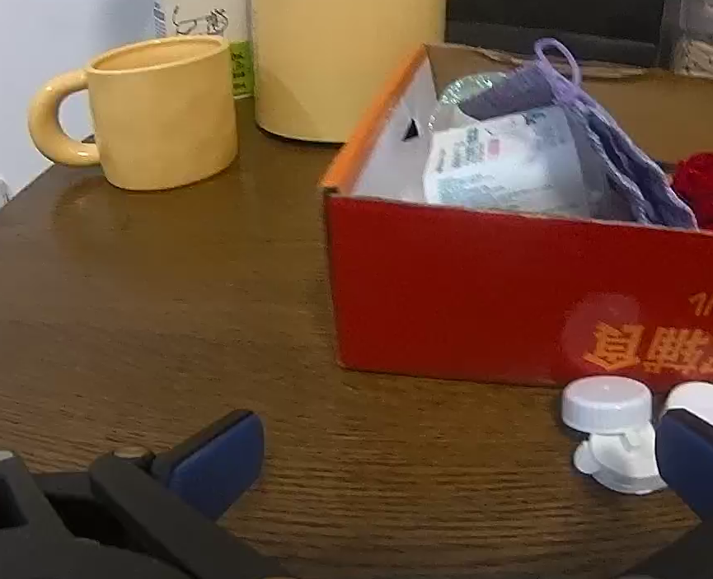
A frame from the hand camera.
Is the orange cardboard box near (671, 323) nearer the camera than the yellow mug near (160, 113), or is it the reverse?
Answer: the orange cardboard box
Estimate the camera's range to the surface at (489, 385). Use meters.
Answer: approximately 0.21 meters
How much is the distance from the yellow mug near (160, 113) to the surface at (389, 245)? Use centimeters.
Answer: approximately 21 centimeters
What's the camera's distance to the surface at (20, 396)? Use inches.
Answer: approximately 9 inches
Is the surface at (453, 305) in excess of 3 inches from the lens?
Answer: yes
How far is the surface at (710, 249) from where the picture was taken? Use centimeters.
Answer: approximately 16 centimeters
